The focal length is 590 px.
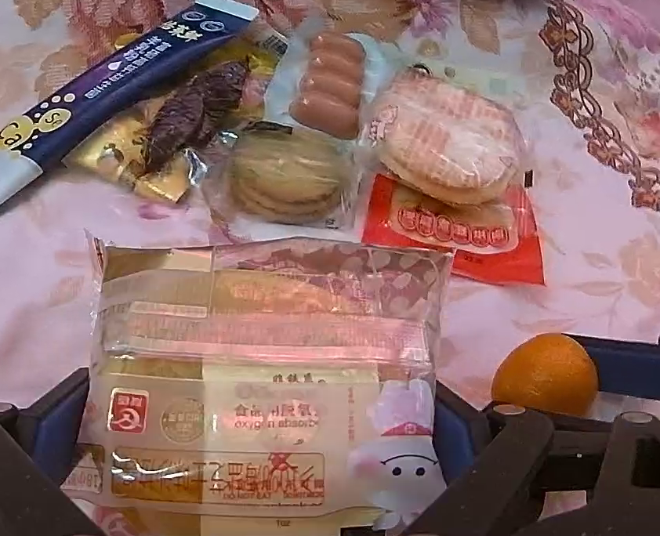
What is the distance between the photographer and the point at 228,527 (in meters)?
0.106

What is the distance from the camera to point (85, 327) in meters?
0.182

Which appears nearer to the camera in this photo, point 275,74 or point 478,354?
point 478,354

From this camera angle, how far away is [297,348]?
0.121m

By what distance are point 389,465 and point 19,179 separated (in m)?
0.191

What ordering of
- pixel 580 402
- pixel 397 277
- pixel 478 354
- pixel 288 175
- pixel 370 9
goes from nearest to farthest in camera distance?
1. pixel 397 277
2. pixel 580 402
3. pixel 478 354
4. pixel 288 175
5. pixel 370 9

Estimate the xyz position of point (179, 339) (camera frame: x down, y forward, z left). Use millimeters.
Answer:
(15, 120, 31)

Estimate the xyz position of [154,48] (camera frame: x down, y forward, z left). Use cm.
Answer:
(-10.6, 26.0, 8.3)

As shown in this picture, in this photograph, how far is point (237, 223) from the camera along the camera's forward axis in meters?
0.241

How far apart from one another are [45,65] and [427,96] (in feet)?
0.640

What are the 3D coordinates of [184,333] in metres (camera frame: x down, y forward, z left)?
(0.014, 0.120, 0.030)

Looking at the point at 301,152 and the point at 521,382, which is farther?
the point at 301,152

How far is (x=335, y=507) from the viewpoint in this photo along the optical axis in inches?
4.35

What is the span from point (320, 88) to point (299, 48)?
1.09 inches

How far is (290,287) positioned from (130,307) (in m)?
0.036

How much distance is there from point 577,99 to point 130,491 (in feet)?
1.263

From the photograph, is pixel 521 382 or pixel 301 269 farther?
pixel 521 382

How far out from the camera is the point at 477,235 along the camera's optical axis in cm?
25.5

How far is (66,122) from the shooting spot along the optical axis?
0.762ft

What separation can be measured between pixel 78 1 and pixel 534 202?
10.39 inches

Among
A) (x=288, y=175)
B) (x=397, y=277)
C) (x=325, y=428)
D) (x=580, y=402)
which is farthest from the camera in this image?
(x=288, y=175)

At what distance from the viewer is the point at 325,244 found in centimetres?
14.0

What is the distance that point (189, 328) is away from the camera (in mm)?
121
